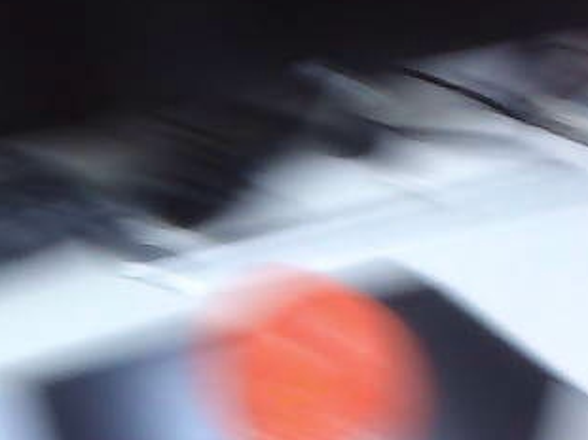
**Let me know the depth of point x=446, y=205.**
61.4 centimeters

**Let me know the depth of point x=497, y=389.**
42.7 centimeters

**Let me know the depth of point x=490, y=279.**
52.2 centimeters

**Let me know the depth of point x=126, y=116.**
48.8 centimeters

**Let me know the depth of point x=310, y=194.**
62.8 centimeters

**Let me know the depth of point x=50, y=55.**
45.2 centimeters

